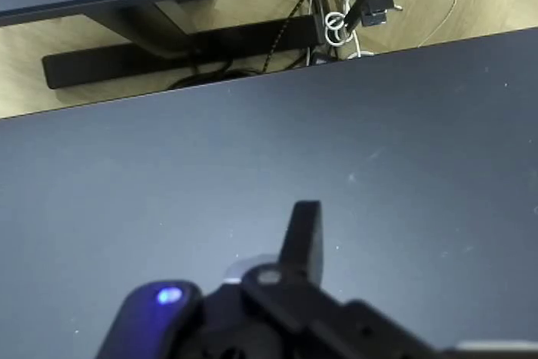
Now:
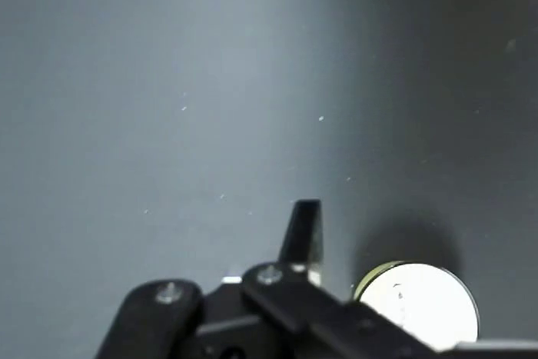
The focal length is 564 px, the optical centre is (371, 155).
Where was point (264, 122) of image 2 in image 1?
hidden
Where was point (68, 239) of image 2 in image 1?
out of view
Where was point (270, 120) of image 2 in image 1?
hidden
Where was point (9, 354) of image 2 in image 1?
out of view
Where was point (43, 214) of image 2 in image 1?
out of view
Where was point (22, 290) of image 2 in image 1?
out of view
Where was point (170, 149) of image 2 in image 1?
out of view
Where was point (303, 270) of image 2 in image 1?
on the gripper
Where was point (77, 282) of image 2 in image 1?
out of view
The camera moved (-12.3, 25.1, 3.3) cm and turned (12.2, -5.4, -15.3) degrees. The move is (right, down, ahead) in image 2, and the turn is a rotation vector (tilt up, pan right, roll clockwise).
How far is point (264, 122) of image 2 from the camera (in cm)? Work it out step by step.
In image 1: hidden, so can't triangulate
Depth ≈ 50.4 cm
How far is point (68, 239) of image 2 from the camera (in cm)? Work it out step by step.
In image 1: out of view, so can't triangulate
Depth ≈ 47.8 cm
